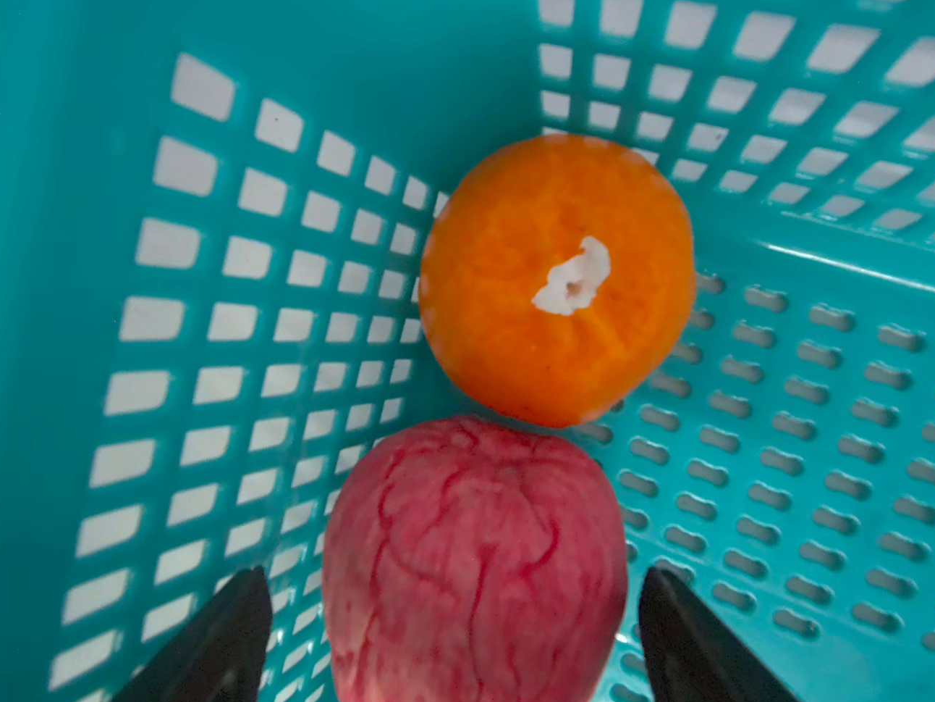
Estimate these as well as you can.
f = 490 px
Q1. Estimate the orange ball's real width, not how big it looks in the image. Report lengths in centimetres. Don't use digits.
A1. six centimetres

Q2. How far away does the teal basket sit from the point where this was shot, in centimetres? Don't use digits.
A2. twelve centimetres

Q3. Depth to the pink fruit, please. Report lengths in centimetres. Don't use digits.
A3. nine centimetres

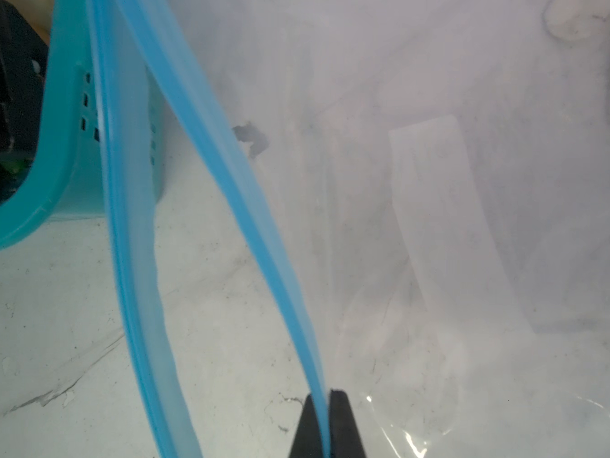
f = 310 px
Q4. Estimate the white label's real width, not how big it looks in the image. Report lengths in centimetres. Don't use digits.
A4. five centimetres

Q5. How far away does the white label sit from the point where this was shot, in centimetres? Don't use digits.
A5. nineteen centimetres

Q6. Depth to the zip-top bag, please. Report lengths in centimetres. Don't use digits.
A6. nineteen centimetres

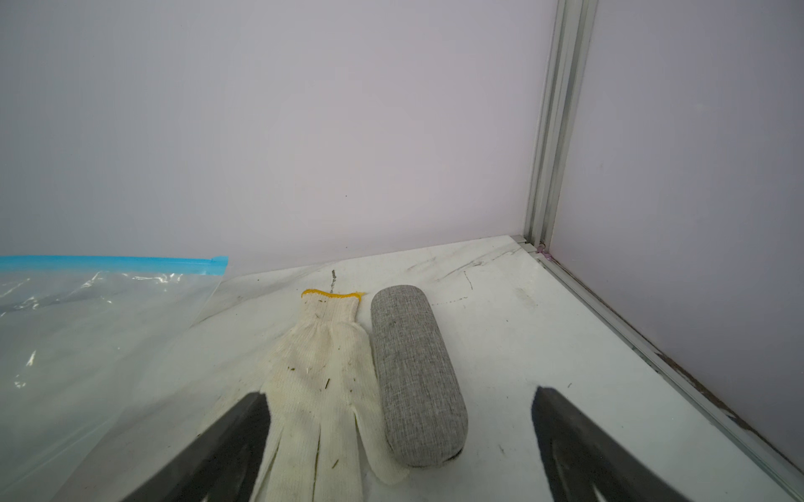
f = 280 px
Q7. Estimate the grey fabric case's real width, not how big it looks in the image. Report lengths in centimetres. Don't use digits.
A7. six centimetres

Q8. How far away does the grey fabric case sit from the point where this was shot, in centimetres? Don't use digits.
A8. twenty-one centimetres

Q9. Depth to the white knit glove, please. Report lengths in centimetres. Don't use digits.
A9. twenty-five centimetres

